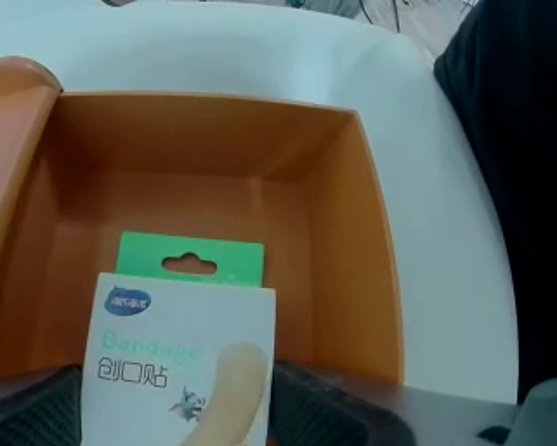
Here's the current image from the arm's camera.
> Could you estimate how far the small package at (179, 389) is from the camera?
7.7 cm
> Could you estimate how far the point at (92, 254) is from the camera?
12.3 cm
> Could you estimate how far the point at (346, 158) is from the camera?
14.2 cm
> Could you estimate how far the point at (134, 441) is from the camera?
6.4 cm
> Could you estimate how far the point at (11, 139) is from the camera?
6.9 cm
> Could you estimate how far the point at (61, 259) is from the camera?
11.4 cm
> What's the distance to the point at (0, 163) from the camera position?
6.5 cm
> In this picture, how far from the camera is the point at (375, 202)?
12.1 cm
